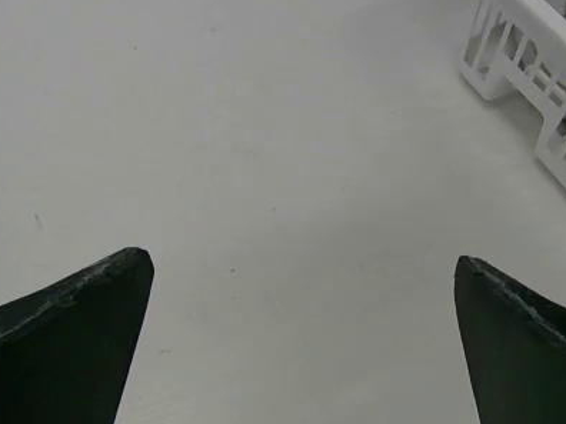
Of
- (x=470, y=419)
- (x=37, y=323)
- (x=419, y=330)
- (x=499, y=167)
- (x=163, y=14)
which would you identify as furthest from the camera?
(x=163, y=14)

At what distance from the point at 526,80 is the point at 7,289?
440 millimetres

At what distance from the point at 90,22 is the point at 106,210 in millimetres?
235

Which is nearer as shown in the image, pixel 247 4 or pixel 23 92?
pixel 23 92

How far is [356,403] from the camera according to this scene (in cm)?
38.0

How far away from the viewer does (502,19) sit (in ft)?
1.527

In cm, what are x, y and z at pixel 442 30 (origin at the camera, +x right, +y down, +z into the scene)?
(17.2, -19.6, 59.2)

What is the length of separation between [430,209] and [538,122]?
6.23 inches

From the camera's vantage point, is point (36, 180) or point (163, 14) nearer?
point (36, 180)

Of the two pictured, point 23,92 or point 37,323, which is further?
point 23,92

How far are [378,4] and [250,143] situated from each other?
0.794 feet

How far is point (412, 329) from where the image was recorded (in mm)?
409

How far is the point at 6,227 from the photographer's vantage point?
44.9 centimetres

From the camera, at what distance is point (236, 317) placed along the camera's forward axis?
412mm

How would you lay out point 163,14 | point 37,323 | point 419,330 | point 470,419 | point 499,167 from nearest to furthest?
1. point 37,323
2. point 470,419
3. point 419,330
4. point 499,167
5. point 163,14

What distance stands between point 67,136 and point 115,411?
0.412 metres

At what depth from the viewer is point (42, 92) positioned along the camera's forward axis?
1.729ft

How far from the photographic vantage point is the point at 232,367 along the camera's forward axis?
39.2 cm

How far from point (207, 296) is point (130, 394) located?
3.33 inches

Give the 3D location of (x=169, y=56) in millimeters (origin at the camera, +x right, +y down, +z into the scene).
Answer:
(-111, -153, 557)

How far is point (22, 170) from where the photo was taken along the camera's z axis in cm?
47.9

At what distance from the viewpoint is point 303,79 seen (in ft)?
1.791

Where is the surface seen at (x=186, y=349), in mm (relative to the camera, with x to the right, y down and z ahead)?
(-67, 96, 399)
